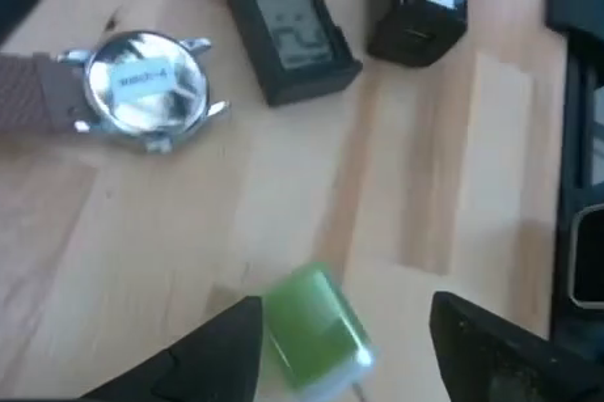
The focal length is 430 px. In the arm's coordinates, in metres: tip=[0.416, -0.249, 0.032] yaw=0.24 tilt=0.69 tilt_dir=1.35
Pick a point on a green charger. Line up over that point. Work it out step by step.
Green charger: pixel (313, 333)
Where the gripper would land: (343, 315)
Gap right in the picture ~ -0.007 m
Gap up in the picture ~ -0.005 m
Picture right, in the arm's axes = (cos(yaw), sin(yaw)) = (cos(0.24), sin(0.24)) = (0.971, 0.238)
Picture up, in the arm's axes = (-sin(yaw), cos(yaw)) = (-0.238, 0.971)
Move = gap right * picture right + gap up * picture up = -0.007 * (0.971, 0.238) + (-0.005) * (-0.238, 0.971) = (-0.006, -0.007) m
Target = tip + move = (0.416, -0.249) + (-0.006, -0.007) = (0.410, -0.256) m
Length of the move = sqrt((-0.006)**2 + (-0.007)**2) = 0.009 m
Lined up already (within 0.02 m)? 0.009 < 0.02, so yes
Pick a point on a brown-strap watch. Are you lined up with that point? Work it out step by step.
Brown-strap watch: pixel (142, 84)
Where the gripper would land: (343, 315)
Gap right in the picture ~ -0.058 m
Gap up in the picture ~ 0.070 m
Picture right, in the arm's axes = (cos(yaw), sin(yaw)) = (cos(0.24), sin(0.24)) = (0.971, 0.238)
Picture up, in the arm's axes = (-sin(yaw), cos(yaw)) = (-0.238, 0.971)
Move = gap right * picture right + gap up * picture up = -0.058 * (0.971, 0.238) + 0.070 * (-0.238, 0.971) = (-0.073, 0.054) m
Target = tip + move = (0.416, -0.249) + (-0.073, 0.054) = (0.343, -0.195) m
Length of the move = sqrt((-0.073)**2 + 0.054**2) = 0.091 m
Lined up (within 0.02 m)? 0.091 >= 0.02, so no
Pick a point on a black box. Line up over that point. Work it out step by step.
Black box: pixel (415, 30)
Where the gripper would land: (343, 315)
Gap right in the picture ~ 0.033 m
Gap up in the picture ~ 0.104 m
Picture right, in the arm's axes = (cos(yaw), sin(yaw)) = (cos(0.24), sin(0.24)) = (0.971, 0.238)
Picture up, in the arm's axes = (-sin(yaw), cos(yaw)) = (-0.238, 0.971)
Move = gap right * picture right + gap up * picture up = 0.033 * (0.971, 0.238) + 0.104 * (-0.238, 0.971) = (0.007, 0.109) m
Target = tip + move = (0.416, -0.249) + (0.007, 0.109) = (0.423, -0.140) m
Length of the move = sqrt(0.007**2 + 0.109**2) = 0.109 m
Lined up already (within 0.02 m)? 0.109 >= 0.02, so no
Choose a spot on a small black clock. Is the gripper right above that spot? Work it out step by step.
Small black clock: pixel (299, 41)
Where the gripper would land: (343, 315)
Gap right in the picture ~ -0.008 m
Gap up in the picture ~ 0.097 m
Picture right, in the arm's axes = (cos(yaw), sin(yaw)) = (cos(0.24), sin(0.24)) = (0.971, 0.238)
Picture up, in the arm's axes = (-sin(yaw), cos(yaw)) = (-0.238, 0.971)
Move = gap right * picture right + gap up * picture up = -0.008 * (0.971, 0.238) + 0.097 * (-0.238, 0.971) = (-0.031, 0.092) m
Target = tip + move = (0.416, -0.249) + (-0.031, 0.092) = (0.385, -0.157) m
Length of the move = sqrt((-0.031)**2 + 0.092**2) = 0.097 m
Lined up (within 0.02 m)? 0.097 >= 0.02, so no
